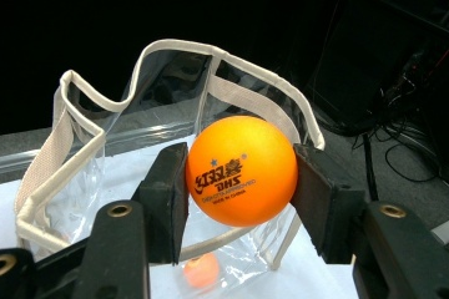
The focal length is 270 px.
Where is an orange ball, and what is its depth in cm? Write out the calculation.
Position in the image: (202, 267)
Edges: (186, 277), (219, 265)
Size in the image = sqrt((219 - 186)^2 + (277 - 265)^2) = 35 px
Real size ≈ 4.1 cm
Depth = focal length * real size / size in the image = 270 * 4.1 / 35 = 31.6 cm
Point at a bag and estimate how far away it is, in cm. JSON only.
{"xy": [193, 86], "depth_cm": 34.0}
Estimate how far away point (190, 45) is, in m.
0.293
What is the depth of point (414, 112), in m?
1.715
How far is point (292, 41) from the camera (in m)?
1.337
